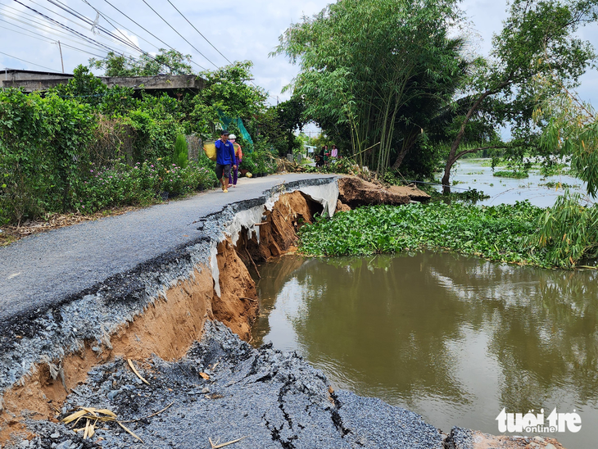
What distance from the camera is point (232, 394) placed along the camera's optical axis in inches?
117

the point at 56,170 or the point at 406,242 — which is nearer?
the point at 56,170

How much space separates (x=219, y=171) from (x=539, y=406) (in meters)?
8.63

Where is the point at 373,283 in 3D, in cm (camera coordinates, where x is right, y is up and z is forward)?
(140, -112, 792)

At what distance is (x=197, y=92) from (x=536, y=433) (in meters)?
15.1

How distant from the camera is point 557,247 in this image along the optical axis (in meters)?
8.83

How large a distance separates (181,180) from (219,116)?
6045mm

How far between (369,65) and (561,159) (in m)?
9.46

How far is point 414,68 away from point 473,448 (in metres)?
16.8

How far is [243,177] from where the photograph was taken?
657 inches

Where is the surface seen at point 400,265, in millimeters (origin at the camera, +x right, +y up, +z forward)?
(2219, -900, 9109)

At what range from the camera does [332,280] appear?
820 centimetres

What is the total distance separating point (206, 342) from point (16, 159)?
408cm

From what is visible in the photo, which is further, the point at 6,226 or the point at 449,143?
the point at 449,143

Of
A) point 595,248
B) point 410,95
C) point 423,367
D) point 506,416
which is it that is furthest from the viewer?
point 410,95

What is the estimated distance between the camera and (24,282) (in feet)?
11.9

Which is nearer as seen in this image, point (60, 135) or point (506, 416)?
point (506, 416)

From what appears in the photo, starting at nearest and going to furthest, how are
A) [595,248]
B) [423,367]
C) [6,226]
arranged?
1. [423,367]
2. [6,226]
3. [595,248]

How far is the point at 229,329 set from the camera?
459 centimetres

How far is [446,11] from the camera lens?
15.7 metres

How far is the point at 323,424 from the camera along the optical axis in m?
2.70

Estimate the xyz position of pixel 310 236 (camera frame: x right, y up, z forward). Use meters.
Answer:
(0.29, -0.32, 11.13)

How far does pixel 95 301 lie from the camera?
10.6ft
